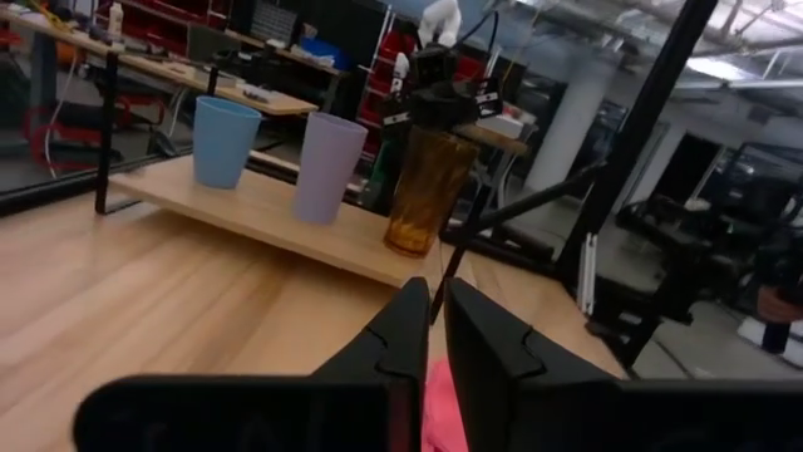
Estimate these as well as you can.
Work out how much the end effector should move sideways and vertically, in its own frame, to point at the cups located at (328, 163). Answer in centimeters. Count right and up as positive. (-10.6, -3.9)
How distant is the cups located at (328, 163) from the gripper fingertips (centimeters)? 41.8
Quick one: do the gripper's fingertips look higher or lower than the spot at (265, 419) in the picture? higher
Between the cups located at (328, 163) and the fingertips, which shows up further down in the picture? the fingertips
